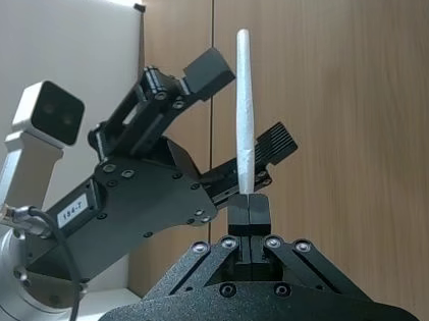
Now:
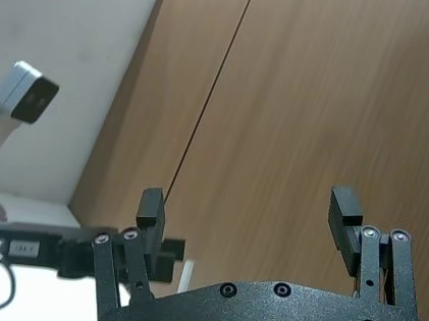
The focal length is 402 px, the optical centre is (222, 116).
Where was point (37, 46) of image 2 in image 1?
hidden
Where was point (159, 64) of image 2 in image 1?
hidden
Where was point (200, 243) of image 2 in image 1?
hidden
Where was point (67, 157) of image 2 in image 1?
hidden
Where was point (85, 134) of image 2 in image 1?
hidden
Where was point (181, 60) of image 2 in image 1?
hidden
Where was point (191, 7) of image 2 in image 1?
[169, 42]
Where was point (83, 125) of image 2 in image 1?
hidden
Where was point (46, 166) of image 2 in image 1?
hidden
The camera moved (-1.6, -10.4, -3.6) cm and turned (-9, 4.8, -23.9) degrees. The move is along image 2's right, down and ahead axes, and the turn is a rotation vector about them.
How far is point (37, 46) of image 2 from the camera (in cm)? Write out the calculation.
In image 1: hidden, so can't triangulate
Estimated depth ≈ 85.5 cm
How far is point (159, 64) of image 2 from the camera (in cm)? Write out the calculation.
In image 1: hidden, so can't triangulate
Estimated depth ≈ 87.4 cm
